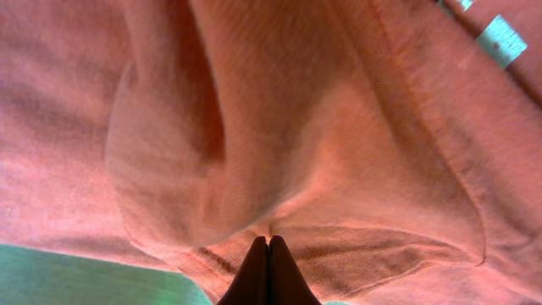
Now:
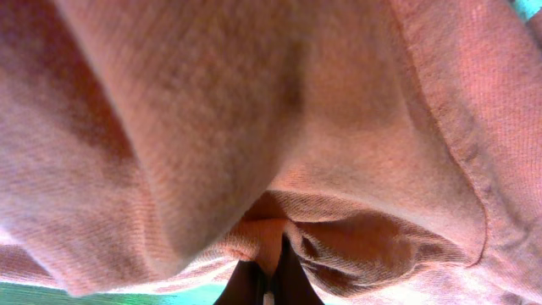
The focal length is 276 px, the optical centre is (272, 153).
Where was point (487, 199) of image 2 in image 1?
[481, 204]
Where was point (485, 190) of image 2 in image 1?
[479, 197]
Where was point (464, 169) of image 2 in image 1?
[459, 179]
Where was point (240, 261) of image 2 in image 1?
moved
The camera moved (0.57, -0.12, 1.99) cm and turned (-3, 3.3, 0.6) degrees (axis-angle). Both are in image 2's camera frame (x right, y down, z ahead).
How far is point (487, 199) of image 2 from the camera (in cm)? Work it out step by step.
In image 1: (481, 204)
Lens distortion: small
With the camera's turn undone = (481, 204) rotated by (3, -3.3, -0.6) degrees = (456, 185)
Disparity in x = 456 − 487 = -31 px
Pixels from centre = 456 − 272 = 184 px
Depth = (focal length × move right − pixels from centre × move ahead) ÷ disparity = (276 × 0.57 − 184 × 1.99) ÷ (-31) = (157.32 − 366.16) ÷ (-31) = -208.84 ÷ (-31) = 6.7 cm
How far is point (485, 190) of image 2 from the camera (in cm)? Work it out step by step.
In image 1: (479, 197)
Lens distortion: small
With the camera's turn undone = (479, 197) rotated by (3, -3.3, -0.6) degrees = (454, 179)
Disparity in x = 454 − 485 = -31 px
Pixels from centre = 454 − 272 = 182 px
Depth = (focal length × move right − pixels from centre × move ahead) ÷ disparity = (276 × 0.57 − 182 × 1.99) ÷ (-31) = (157.32 − 362.18) ÷ (-31) = -204.86 ÷ (-31) = 6.6 cm
